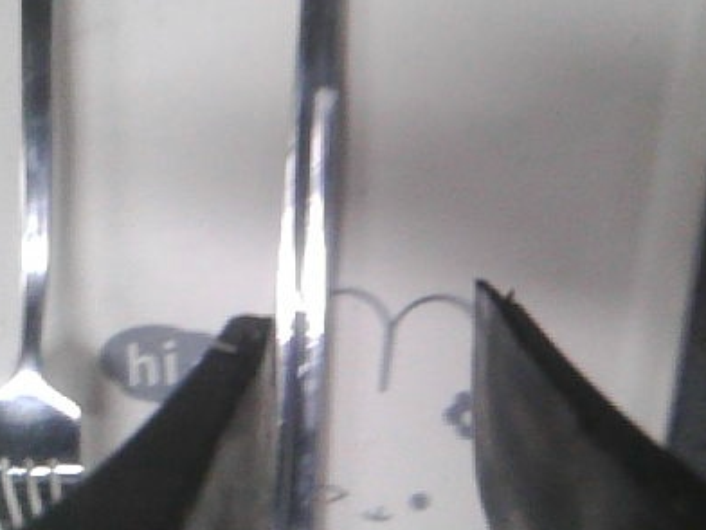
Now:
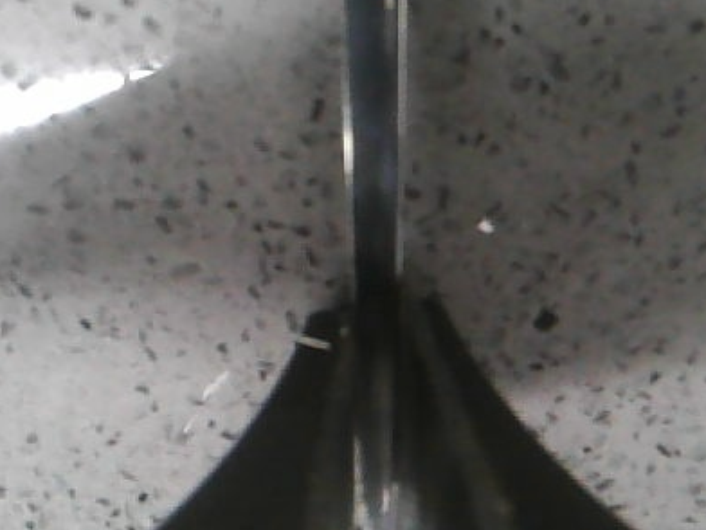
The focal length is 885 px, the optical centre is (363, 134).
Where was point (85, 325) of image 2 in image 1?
out of view
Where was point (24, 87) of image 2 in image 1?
out of view
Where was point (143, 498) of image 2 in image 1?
out of view
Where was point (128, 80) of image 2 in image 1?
out of view
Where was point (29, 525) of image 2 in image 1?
out of view
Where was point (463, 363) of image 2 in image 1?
on the gripper
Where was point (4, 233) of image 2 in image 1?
out of view
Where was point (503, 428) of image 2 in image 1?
on the gripper
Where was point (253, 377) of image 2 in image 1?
out of view
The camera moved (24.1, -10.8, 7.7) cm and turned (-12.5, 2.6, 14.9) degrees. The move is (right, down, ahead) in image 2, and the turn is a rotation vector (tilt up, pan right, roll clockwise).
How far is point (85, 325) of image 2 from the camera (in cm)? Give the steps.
Same point in image 1: out of view, so can't triangulate
Estimated depth ~ 12.3 cm
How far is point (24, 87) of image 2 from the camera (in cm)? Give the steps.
Same point in image 1: out of view, so can't triangulate
Estimated depth ~ 11.1 cm
